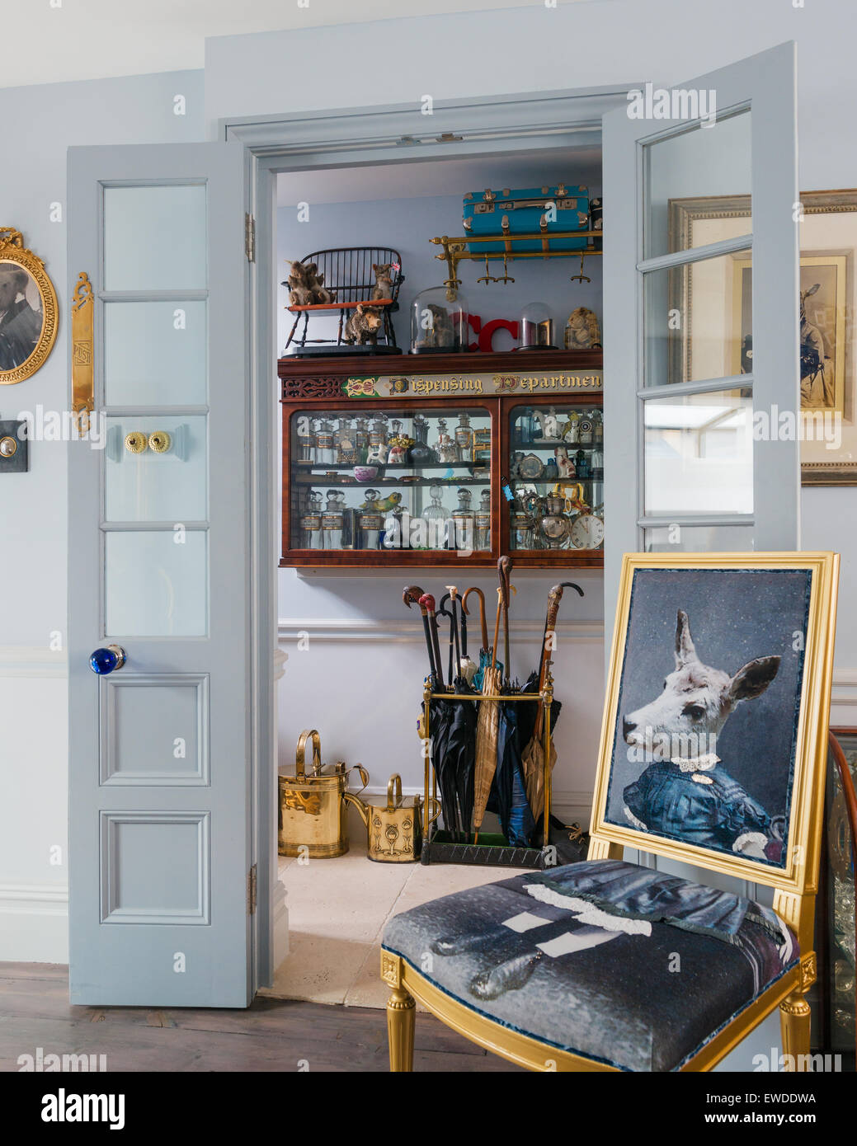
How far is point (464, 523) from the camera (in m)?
3.625
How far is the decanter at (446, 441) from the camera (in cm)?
367.8
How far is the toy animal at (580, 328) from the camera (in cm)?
356.1
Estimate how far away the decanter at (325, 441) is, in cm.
374.0
